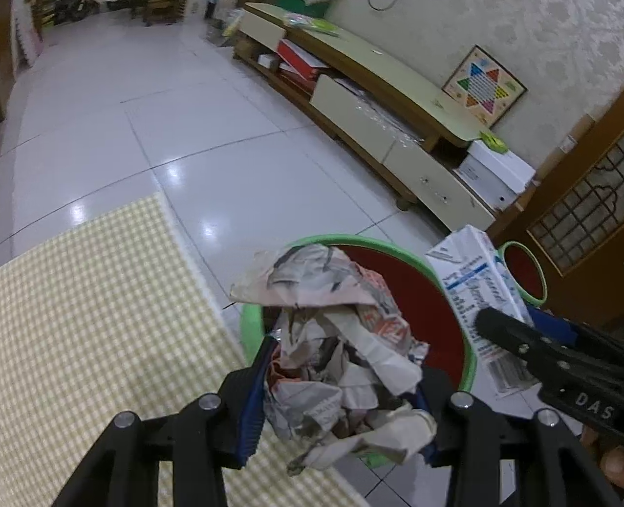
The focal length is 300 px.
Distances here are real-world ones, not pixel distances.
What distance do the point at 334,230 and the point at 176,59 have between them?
156.6 centimetres

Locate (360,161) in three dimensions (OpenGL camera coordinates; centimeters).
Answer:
(21.3, 41.5, -129.0)

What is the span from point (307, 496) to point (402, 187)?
3.652 ft

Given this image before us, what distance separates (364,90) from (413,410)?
1.31m

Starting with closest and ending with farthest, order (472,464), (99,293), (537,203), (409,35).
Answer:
(472,464), (99,293), (537,203), (409,35)

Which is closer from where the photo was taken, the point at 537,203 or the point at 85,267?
the point at 85,267

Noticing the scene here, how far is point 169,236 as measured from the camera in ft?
0.98

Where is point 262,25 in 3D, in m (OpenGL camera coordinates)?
(-0.304, 1.258, -1.296)

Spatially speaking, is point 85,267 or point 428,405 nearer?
point 428,405

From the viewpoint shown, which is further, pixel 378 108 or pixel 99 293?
pixel 378 108

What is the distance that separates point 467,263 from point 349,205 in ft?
3.12

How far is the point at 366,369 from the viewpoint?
3.26 inches

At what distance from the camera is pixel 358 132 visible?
46.57 inches

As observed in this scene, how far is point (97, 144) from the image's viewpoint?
918mm

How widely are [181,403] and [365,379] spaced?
20.2 centimetres

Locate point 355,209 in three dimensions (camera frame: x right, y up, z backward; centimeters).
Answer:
(15.6, 16.2, -109.0)

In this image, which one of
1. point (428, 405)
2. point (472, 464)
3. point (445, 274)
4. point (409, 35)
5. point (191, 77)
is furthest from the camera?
point (191, 77)

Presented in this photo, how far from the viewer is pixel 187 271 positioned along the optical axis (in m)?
0.28

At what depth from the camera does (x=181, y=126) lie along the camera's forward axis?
109.4 cm

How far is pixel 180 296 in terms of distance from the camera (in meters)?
0.27

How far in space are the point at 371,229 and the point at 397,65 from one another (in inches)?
32.57

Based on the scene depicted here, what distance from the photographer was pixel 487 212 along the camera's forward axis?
907 millimetres

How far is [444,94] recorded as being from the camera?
1119 millimetres
